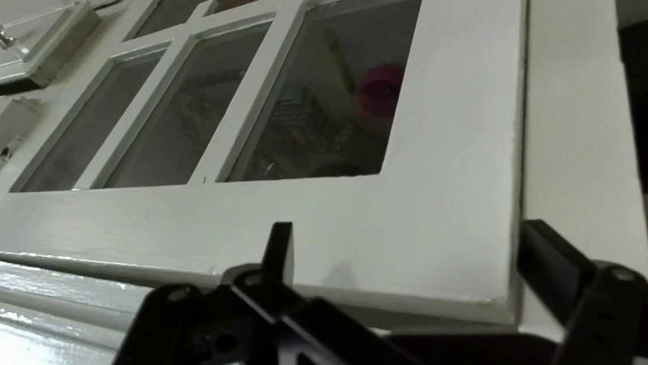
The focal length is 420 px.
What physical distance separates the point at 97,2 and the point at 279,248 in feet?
2.115

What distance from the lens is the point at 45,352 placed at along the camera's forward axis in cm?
23.7

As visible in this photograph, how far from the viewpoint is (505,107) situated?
0.639 feet

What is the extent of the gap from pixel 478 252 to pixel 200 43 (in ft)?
1.214

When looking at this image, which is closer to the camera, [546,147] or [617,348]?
[617,348]

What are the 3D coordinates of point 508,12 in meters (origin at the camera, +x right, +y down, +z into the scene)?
(0.101, -0.094, 0.230)

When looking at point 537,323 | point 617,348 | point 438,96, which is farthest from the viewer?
point 438,96

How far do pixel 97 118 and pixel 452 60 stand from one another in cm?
38.5

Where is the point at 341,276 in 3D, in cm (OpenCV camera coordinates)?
(0.8, 4.0, 18.2)

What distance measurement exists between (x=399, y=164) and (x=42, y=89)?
509 mm

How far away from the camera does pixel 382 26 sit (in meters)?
0.362

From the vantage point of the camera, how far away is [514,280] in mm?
158

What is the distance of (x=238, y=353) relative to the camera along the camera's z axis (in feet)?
0.382

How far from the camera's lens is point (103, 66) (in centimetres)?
49.1

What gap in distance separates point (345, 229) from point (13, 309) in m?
0.224

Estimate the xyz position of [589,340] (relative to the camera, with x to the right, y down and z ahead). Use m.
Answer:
(0.052, 0.031, 0.083)

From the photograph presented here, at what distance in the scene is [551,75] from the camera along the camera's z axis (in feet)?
0.731

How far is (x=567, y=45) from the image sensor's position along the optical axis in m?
0.230

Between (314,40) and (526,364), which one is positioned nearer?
(526,364)

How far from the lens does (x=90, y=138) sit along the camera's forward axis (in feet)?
1.448

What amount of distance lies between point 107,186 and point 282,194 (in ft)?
0.622

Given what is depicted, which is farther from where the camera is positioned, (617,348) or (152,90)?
(152,90)

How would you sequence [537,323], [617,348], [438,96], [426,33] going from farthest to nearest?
[426,33] > [438,96] > [537,323] > [617,348]
